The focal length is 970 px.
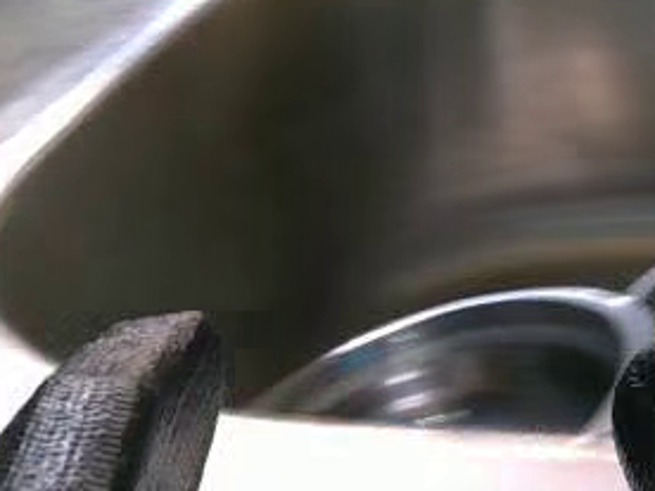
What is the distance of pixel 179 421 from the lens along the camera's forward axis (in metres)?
0.091

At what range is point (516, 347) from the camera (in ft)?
1.157

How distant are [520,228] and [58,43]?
26.9 centimetres

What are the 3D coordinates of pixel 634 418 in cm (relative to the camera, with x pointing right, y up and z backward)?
(3.3, -1.9, -10.4)

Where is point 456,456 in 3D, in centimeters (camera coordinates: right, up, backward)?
(1.6, -2.6, -11.9)

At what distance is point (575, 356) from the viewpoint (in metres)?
0.337

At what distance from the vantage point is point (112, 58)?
31.9cm

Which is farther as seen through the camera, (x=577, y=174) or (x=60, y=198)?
(x=577, y=174)

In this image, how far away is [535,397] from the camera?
339 mm

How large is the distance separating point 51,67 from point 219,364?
0.238m

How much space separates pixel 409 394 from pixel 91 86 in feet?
0.503

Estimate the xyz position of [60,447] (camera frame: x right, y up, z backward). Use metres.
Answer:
(-0.020, -0.015, -0.071)

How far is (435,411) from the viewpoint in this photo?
345 millimetres

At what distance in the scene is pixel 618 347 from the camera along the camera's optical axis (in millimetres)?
318

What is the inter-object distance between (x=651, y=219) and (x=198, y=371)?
467 mm

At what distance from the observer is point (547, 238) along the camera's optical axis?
0.519m

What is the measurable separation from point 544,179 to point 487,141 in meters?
0.039

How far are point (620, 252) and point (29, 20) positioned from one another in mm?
317

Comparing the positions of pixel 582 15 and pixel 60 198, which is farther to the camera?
pixel 582 15

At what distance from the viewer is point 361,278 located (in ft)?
1.563
